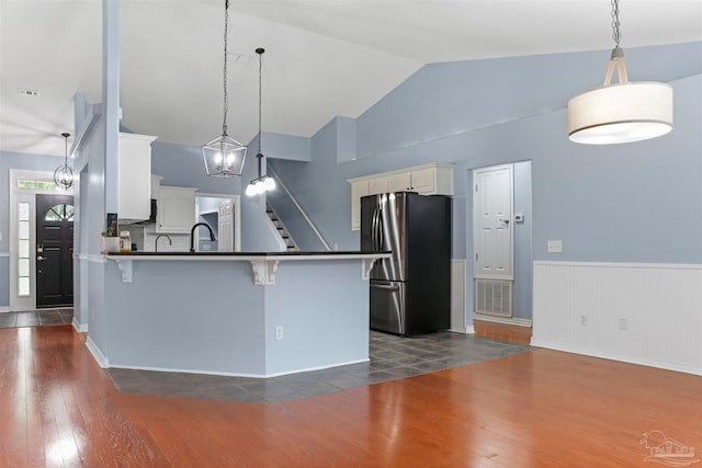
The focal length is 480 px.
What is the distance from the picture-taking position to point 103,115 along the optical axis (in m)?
4.68

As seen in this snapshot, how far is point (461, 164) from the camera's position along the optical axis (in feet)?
20.6

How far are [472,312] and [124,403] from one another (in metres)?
4.28

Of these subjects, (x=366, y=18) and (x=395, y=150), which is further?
(x=395, y=150)

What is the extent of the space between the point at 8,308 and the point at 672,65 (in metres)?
10.1

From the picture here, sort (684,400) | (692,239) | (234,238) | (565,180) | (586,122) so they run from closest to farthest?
(586,122)
(684,400)
(692,239)
(565,180)
(234,238)

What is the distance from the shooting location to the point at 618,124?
7.88ft

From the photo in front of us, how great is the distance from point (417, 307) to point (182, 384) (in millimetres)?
3053

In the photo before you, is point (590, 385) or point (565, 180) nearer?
point (590, 385)

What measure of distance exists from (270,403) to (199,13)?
14.4 feet

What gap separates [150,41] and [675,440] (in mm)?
6349

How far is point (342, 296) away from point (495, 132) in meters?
2.91

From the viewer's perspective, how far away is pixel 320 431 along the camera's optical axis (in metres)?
2.88

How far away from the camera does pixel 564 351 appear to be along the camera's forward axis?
5.12 m

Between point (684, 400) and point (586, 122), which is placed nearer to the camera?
point (586, 122)

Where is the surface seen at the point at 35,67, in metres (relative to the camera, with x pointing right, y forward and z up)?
(-3.73, 5.73, 1.97)

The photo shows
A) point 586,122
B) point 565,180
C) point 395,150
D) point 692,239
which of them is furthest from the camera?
point 395,150

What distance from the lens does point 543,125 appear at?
5.33m

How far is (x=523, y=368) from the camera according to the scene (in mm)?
4379

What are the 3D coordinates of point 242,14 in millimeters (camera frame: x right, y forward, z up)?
(-1252, 5617, 2543)

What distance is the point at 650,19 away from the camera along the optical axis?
13.1ft

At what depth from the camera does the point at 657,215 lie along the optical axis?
4.44m

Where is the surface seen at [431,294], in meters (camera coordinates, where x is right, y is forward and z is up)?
(1.02, 6.13, -0.76)
